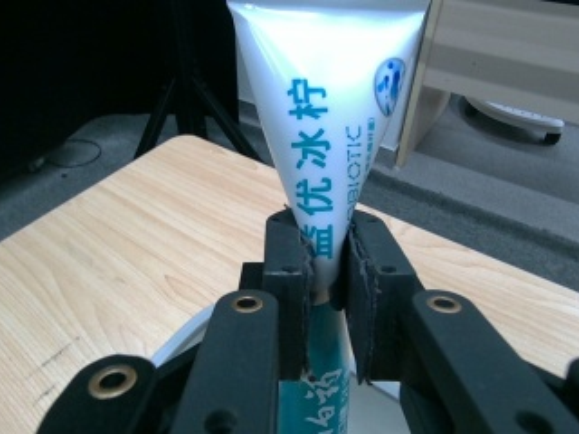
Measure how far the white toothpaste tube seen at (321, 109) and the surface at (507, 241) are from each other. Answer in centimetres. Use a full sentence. Measured in 3D, the distance from the white toothpaste tube seen at (321, 109) to the surface at (507, 241) is 128.5 centimetres.
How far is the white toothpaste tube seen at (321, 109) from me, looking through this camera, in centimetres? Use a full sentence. Relative to the camera, the white toothpaste tube seen at (321, 109) sits at a depth of 7.8 centimetres.
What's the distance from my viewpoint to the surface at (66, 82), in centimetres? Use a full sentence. Seen from the camera, the surface at (66, 82) lies at a depth of 134.1 centimetres.
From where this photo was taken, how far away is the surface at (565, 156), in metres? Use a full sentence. The range from the camera to the surface at (565, 156) is 1.506 metres.
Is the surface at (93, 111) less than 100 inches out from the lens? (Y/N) Y.
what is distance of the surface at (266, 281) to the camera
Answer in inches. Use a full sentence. The surface at (266, 281) appears at a camera distance of 3.0 inches.
